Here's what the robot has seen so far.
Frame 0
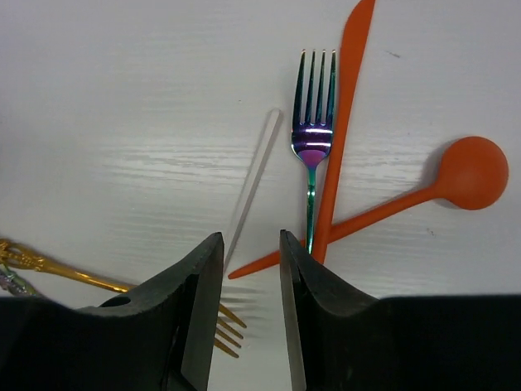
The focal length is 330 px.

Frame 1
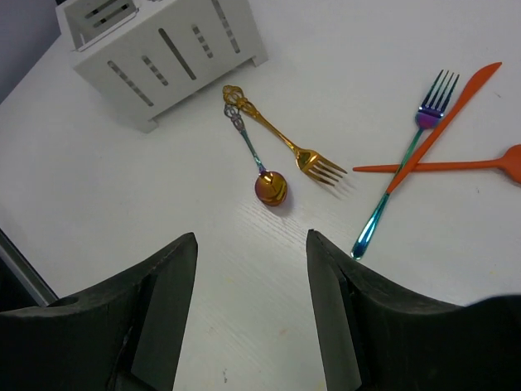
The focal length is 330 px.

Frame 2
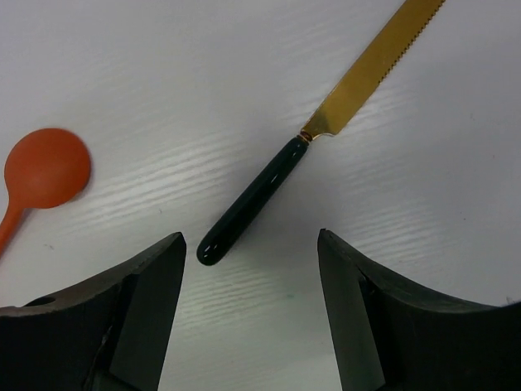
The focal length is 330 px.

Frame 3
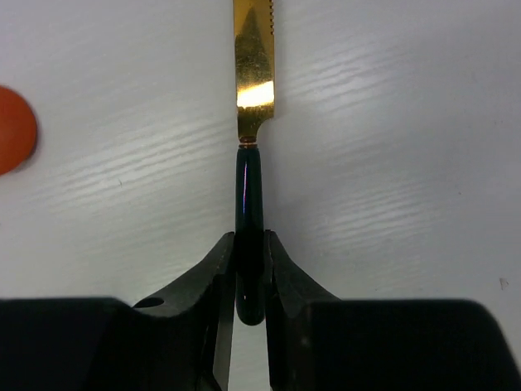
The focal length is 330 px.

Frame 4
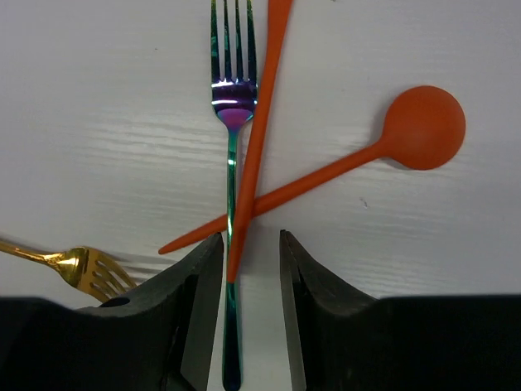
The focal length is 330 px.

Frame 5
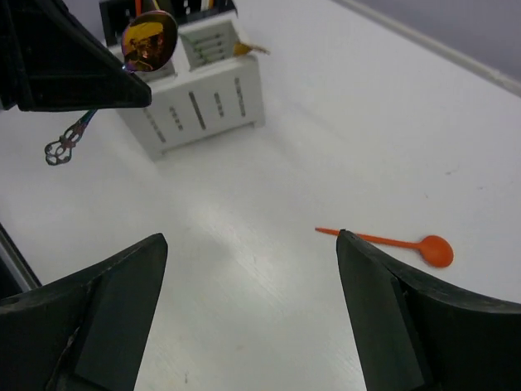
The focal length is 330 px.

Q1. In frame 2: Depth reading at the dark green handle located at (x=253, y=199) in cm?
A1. 16.6 cm

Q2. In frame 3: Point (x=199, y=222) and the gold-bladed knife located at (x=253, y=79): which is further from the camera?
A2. point (x=199, y=222)

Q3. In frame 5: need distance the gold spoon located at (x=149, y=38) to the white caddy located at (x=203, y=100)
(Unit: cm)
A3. 20.3 cm

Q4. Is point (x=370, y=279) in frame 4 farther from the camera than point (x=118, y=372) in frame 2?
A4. yes

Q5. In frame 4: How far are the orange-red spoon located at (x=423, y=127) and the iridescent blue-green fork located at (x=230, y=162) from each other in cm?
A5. 9.7 cm

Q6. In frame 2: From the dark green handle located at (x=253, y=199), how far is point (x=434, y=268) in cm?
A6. 10.3 cm

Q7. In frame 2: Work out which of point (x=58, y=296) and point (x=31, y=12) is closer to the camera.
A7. point (x=58, y=296)

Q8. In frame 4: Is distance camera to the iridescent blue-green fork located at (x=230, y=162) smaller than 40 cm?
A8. yes

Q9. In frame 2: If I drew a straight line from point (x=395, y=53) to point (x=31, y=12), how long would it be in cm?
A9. 19.0 cm

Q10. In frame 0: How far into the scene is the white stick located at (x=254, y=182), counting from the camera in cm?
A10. 20.1 cm

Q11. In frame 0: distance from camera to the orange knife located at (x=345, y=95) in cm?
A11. 19.1 cm

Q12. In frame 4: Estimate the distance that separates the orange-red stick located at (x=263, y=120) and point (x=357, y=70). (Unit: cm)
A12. 5.5 cm

